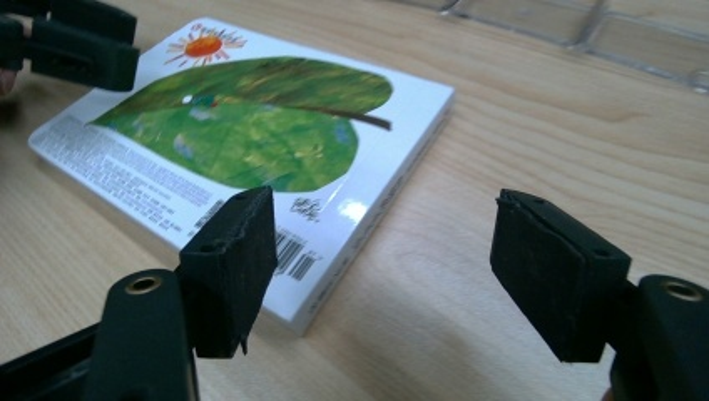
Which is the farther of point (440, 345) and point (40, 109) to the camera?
point (40, 109)

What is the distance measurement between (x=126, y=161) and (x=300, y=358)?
0.121 metres

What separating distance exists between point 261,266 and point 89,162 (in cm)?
13.6

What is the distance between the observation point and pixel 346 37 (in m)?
0.231

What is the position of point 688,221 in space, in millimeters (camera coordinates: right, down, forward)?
(130, 8, 140)

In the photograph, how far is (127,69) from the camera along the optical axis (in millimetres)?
173

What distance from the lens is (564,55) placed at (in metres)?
0.203

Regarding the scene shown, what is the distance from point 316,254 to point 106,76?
0.446 ft

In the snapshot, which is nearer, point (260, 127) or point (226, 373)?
point (226, 373)

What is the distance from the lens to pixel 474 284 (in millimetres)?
133

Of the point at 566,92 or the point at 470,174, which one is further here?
the point at 566,92

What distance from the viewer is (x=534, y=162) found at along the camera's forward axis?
162 millimetres

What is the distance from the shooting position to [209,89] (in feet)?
0.627

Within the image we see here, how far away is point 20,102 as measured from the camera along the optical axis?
0.219 metres

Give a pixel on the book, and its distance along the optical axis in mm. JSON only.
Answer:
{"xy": [251, 126], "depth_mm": 170}

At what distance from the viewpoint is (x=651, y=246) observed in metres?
0.135

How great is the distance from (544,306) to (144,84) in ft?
0.716

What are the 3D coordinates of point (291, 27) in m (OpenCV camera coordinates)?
(-0.042, -0.116, 0.243)
